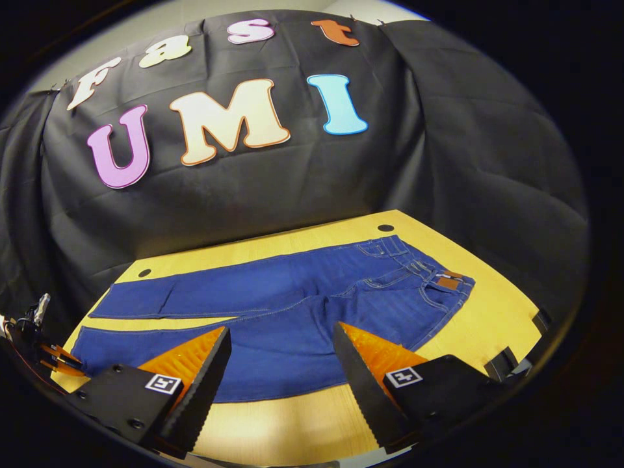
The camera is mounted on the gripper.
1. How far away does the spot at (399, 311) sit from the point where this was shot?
31.6 centimeters
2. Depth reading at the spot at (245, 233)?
72.3 centimeters
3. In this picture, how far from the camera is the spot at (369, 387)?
7.3 centimeters
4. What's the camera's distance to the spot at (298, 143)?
65.4 centimeters
